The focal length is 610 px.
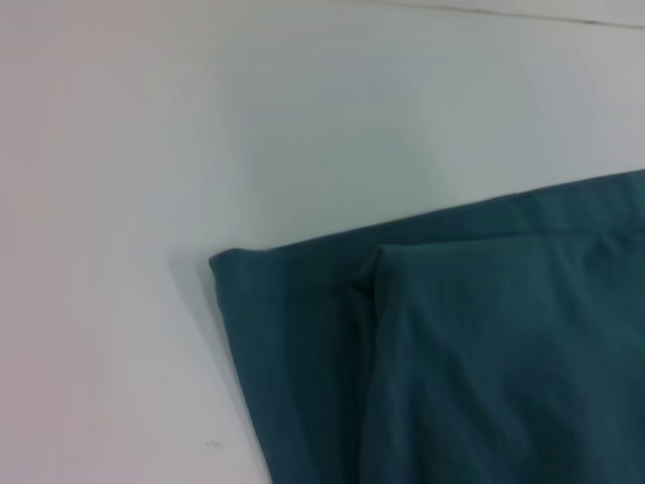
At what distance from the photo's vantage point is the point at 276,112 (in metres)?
0.29

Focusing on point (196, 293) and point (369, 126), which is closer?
point (196, 293)

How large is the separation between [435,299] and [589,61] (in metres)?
0.26

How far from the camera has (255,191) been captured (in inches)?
10.50

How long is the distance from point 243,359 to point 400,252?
87 mm

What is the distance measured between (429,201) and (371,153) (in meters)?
0.04

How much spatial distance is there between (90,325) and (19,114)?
94 millimetres

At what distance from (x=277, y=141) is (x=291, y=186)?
25 mm

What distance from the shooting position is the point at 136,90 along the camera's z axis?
0.893 feet

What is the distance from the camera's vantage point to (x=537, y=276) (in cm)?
29.6

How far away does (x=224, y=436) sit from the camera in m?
0.21

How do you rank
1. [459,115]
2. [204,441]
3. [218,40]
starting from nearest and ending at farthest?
1. [204,441]
2. [218,40]
3. [459,115]

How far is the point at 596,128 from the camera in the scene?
1.268ft

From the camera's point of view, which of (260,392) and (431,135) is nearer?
(260,392)

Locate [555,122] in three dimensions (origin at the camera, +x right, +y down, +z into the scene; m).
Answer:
(0.145, -0.075, 0.374)

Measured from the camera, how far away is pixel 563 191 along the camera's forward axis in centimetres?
33.7

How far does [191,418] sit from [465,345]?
0.381 feet

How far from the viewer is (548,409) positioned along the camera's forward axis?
0.26 meters

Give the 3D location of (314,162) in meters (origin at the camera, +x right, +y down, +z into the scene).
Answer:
(0.000, -0.039, 0.288)

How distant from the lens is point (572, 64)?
0.42 meters

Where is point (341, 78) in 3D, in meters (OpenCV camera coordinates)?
(0.013, -0.089, 0.324)

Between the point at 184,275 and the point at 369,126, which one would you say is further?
the point at 369,126

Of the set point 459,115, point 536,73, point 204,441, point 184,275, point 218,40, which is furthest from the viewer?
point 536,73
